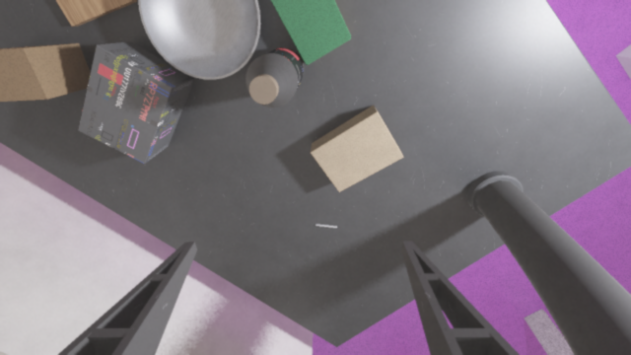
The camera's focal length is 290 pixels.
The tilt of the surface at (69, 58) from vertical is 0 deg.
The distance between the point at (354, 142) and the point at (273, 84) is 0.193 meters.
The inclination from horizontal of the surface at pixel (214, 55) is 35 deg.
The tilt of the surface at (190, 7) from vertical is 88 deg.
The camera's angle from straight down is 28 deg.
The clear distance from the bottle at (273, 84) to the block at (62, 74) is 0.287 meters.
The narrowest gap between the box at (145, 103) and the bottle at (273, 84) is 0.116 meters.
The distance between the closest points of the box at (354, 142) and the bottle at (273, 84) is 0.095 meters.
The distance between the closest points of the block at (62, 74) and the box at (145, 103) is 0.035 meters.
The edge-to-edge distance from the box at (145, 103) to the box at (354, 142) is 0.219 meters.
